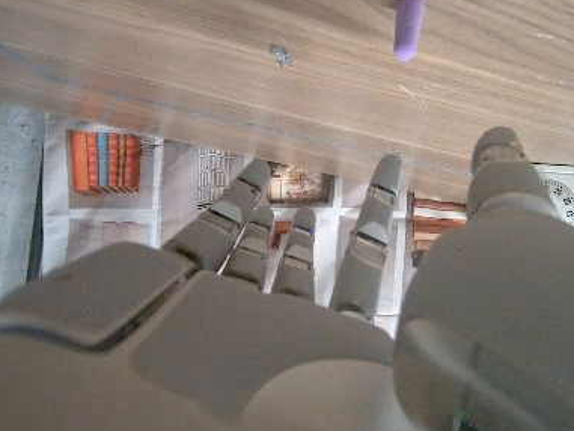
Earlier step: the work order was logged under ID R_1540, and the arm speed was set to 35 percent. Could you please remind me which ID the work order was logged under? R_1540
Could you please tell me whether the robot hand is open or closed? The robot hand is open, with its fingers extended.
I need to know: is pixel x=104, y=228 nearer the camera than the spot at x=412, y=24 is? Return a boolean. False
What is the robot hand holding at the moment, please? Nothing, it appears empty.
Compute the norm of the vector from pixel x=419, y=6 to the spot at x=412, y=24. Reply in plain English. A straight line from pixel x=419, y=6 to the spot at x=412, y=24 would be 10 mm long.
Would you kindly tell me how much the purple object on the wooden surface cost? I'm afraid I can't tell its price from the photo.
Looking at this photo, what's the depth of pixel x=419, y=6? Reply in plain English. The distance between the lens and pixel x=419, y=6 is 144 mm.
